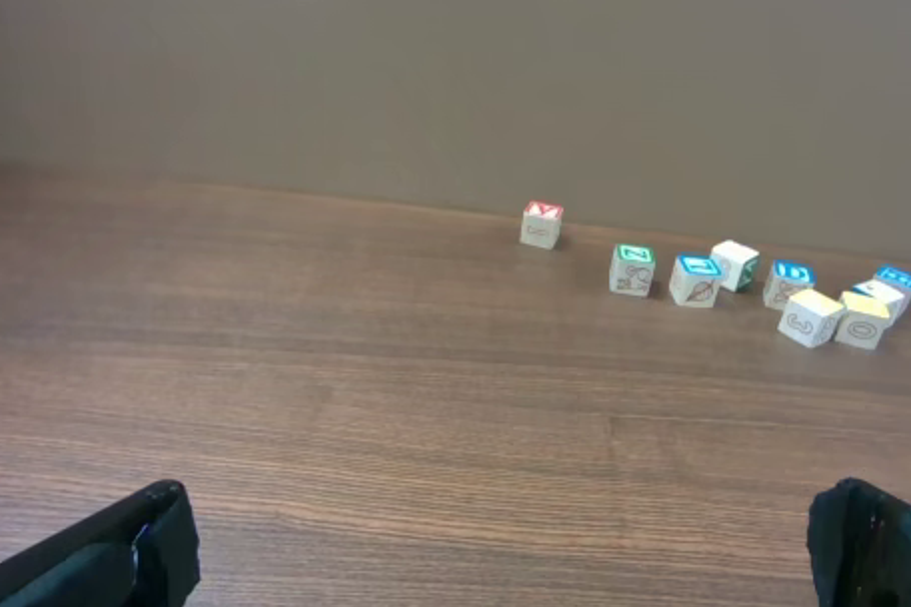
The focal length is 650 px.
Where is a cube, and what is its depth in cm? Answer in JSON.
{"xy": [814, 312], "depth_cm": 47.4}
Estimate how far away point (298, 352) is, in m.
0.41
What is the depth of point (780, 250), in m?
0.64
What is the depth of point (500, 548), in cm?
29.5
